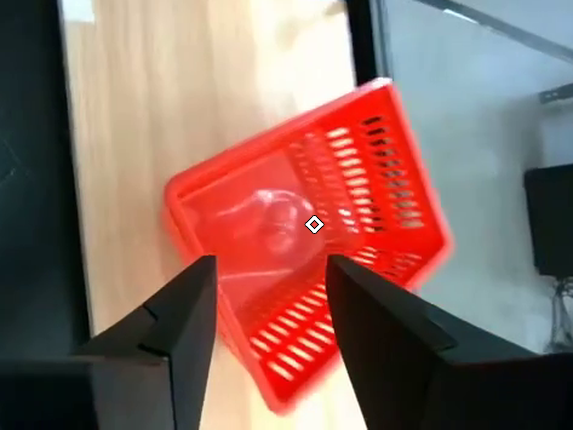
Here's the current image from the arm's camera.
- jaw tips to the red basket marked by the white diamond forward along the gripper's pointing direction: 155 millimetres.
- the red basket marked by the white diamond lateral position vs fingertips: Right: 36 millimetres.
